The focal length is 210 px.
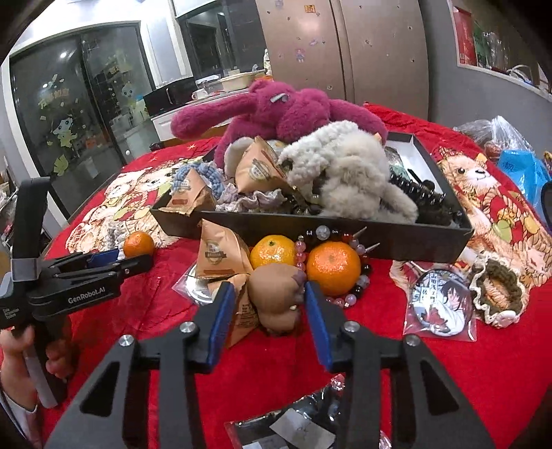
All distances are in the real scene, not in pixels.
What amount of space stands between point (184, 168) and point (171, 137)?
77.87 inches

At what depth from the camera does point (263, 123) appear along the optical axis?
20.2 centimetres

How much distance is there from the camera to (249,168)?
0.553 ft

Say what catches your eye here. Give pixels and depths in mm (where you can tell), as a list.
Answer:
- black box (396, 237): 135 mm
- grey plush (345, 172): 137 mm
- foil packet (296, 424)
- small brown plush (276, 296): 115 mm
- knitted ring (497, 294)
- bead bracelet (363, 280)

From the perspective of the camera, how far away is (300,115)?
0.19 meters

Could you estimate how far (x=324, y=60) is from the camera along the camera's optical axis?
0.82 m

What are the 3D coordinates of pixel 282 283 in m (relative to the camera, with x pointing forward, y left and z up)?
(0.116, -0.007, -0.029)

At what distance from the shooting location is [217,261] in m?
0.15

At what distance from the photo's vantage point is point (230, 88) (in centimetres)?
146.3

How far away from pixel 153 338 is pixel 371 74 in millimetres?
1275

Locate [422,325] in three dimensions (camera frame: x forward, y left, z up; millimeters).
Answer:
(105, -103, -64)

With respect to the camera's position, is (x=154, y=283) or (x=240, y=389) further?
(x=154, y=283)

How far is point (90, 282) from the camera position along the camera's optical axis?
0.362ft

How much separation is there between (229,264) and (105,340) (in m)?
0.15

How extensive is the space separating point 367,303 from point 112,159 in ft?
6.99

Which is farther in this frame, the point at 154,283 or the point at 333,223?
the point at 154,283

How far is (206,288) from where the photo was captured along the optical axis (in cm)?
16.8

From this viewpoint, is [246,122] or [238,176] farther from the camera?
[246,122]
